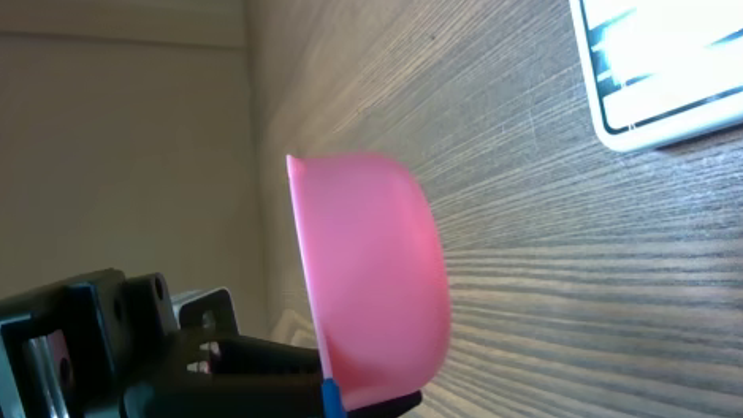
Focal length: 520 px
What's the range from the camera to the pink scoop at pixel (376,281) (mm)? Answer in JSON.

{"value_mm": 123}

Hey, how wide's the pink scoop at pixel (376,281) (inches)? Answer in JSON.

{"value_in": 1.4}

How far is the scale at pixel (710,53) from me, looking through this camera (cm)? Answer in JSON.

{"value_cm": 14.6}

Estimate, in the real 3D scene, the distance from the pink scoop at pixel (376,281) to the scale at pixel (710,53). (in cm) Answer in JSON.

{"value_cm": 12.0}

